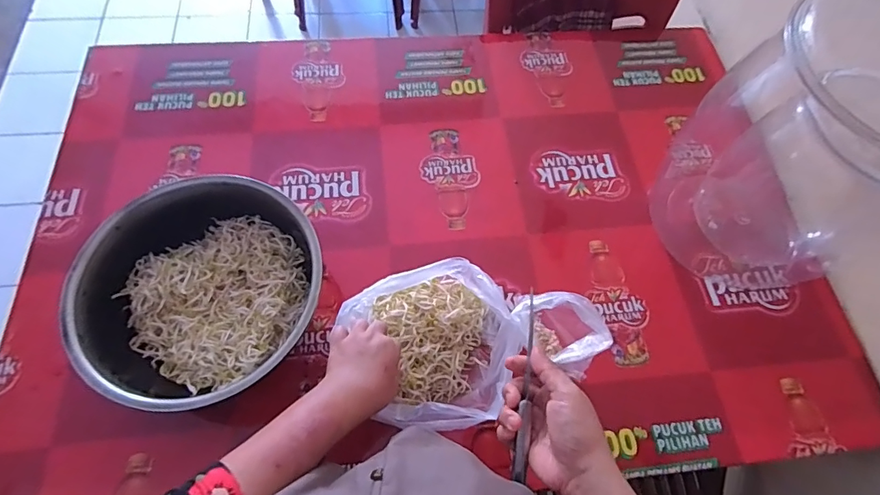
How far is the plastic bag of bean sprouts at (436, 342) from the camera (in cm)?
57.1
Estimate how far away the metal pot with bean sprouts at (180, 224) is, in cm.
59.7
